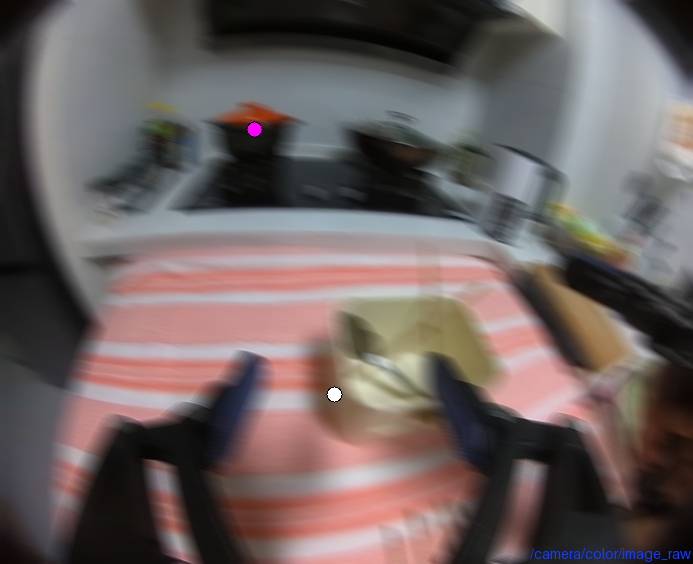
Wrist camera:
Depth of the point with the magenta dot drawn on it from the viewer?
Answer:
549 millimeters
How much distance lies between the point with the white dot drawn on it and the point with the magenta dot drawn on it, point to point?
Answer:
614 millimeters
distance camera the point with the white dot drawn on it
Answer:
265 millimeters
